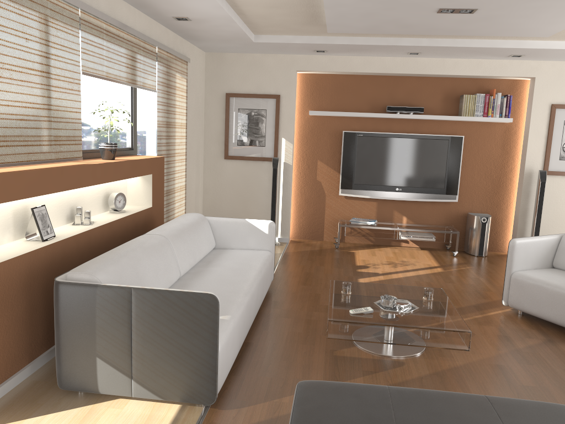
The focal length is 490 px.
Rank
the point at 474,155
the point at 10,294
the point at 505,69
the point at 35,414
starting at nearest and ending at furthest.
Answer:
1. the point at 35,414
2. the point at 10,294
3. the point at 505,69
4. the point at 474,155

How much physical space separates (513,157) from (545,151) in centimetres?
40

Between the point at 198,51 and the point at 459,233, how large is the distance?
13.4ft

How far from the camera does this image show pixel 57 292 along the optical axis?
2567 millimetres

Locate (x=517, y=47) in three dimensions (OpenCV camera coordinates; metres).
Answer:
(2.56, -1.79, 5.34)

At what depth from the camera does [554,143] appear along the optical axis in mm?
6186

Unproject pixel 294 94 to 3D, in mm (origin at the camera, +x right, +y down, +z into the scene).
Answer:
(164, -1551, 6475)

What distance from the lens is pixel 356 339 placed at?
10.4 feet

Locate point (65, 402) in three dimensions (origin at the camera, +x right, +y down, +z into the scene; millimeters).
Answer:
(-1163, 1021, 2627)

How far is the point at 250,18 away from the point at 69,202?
2531 mm

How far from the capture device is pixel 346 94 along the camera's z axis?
21.8 feet

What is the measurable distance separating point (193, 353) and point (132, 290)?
0.45 metres

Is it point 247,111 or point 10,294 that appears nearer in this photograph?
point 10,294

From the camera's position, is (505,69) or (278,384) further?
(505,69)

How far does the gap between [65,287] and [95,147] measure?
6.56 feet

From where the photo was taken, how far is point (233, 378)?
116 inches

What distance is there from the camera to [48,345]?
3096 mm

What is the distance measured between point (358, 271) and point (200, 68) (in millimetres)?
3298

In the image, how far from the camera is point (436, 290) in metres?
3.89

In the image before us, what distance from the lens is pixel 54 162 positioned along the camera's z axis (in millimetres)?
3183

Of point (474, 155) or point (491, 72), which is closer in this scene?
point (491, 72)

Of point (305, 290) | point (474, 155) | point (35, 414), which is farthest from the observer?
point (474, 155)

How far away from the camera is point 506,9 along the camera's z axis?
384 centimetres
